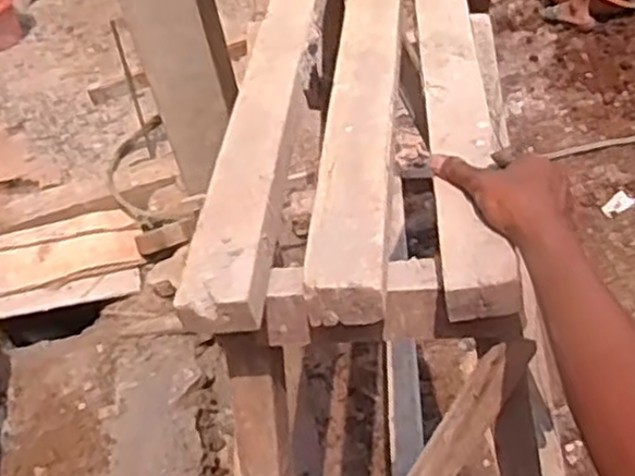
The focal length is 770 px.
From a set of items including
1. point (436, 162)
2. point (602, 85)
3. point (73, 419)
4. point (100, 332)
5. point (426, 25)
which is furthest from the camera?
point (602, 85)

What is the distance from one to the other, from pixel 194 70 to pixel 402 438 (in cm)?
89.7

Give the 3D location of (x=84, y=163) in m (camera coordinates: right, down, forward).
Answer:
(-0.794, -0.257, 2.786)

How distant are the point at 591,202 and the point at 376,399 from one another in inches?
35.74

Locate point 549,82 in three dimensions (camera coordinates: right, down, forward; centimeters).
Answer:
(83.0, -56.0, 268.8)

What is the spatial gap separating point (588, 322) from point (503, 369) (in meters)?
0.214

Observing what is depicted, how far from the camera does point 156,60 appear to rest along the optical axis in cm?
172.3

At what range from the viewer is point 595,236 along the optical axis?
2.134m

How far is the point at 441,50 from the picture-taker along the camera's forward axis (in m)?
0.882

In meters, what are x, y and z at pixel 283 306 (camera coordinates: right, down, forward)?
(-0.030, 0.064, 0.732)

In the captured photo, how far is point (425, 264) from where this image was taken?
28.11 inches

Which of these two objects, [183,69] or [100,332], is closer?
[183,69]

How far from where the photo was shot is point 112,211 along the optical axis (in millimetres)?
2590

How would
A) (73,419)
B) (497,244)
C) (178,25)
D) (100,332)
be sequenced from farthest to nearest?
1. (100,332)
2. (73,419)
3. (178,25)
4. (497,244)

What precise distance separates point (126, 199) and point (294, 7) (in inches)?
65.99

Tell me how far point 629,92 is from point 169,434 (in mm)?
1833

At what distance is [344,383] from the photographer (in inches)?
76.51

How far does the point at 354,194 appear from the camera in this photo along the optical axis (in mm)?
728

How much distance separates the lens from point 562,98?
2583 millimetres

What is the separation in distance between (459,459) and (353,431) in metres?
1.096

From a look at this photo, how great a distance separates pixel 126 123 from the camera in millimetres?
2883

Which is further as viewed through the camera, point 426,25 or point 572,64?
point 572,64

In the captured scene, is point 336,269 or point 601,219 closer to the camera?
point 336,269
